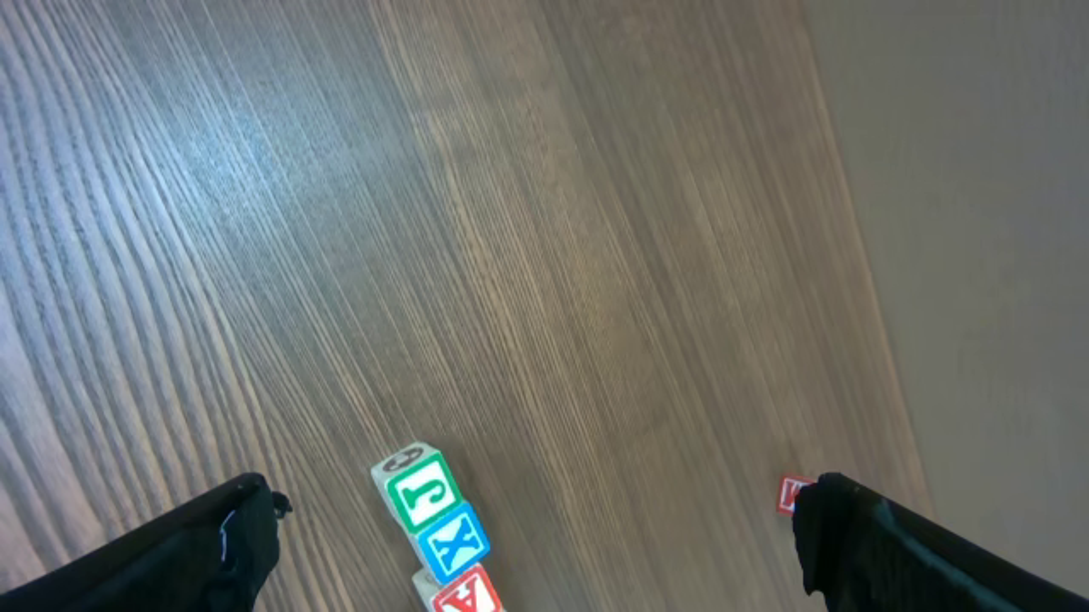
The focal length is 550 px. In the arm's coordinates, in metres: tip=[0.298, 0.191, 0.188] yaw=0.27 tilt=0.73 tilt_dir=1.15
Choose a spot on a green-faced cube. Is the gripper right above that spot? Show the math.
Green-faced cube: pixel (417, 487)
Going straight down, the gripper lands at: (337, 402)
Offset right in the image ≈ 0.032 m
Offset up in the image ≈ -0.037 m
Image right, in the arm's axes = (cos(yaw), sin(yaw)) = (cos(0.27), sin(0.27)) = (0.964, 0.267)
Image up, in the arm's axes = (-sin(yaw), cos(yaw)) = (-0.267, 0.964)
Move = offset right × image right + offset up × image up = 0.032 × (0.964, 0.267) + (-0.037) × (-0.267, 0.964) = (0.041, -0.027) m
New position = tip + move = (0.298, 0.191) + (0.041, -0.027) = (0.339, 0.164) m
Length of the move = √(0.041² + (-0.027)²) = 0.049 m
Lined up (within 0.02 m)? 0.049 ≥ 0.02, so no
